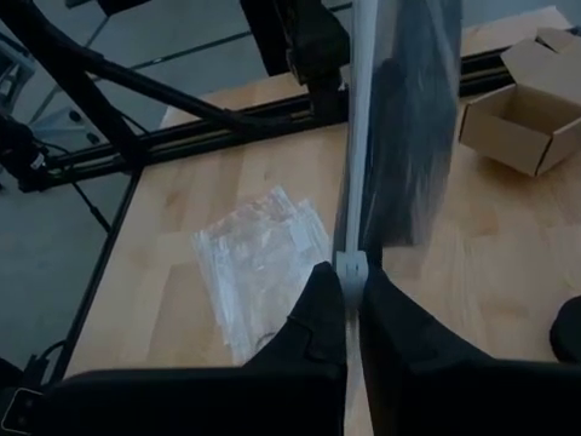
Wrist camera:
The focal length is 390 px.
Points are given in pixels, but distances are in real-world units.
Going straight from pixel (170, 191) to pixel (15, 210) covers 1.9 metres.
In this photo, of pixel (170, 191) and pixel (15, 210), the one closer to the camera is pixel (170, 191).
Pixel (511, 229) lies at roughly 0.4 metres from the camera.
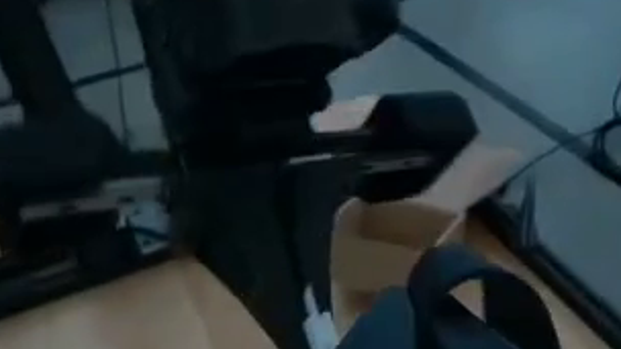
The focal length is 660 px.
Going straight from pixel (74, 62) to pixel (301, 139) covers 2.7 metres.
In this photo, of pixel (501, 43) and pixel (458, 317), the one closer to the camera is pixel (458, 317).
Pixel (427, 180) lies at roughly 0.3 metres from the camera.
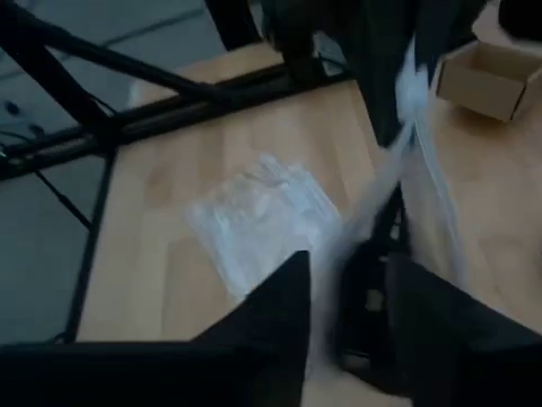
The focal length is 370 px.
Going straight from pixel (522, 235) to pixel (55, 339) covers 0.6 metres.
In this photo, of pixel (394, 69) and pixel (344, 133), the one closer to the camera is pixel (394, 69).
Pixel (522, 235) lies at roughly 0.4 metres from the camera.
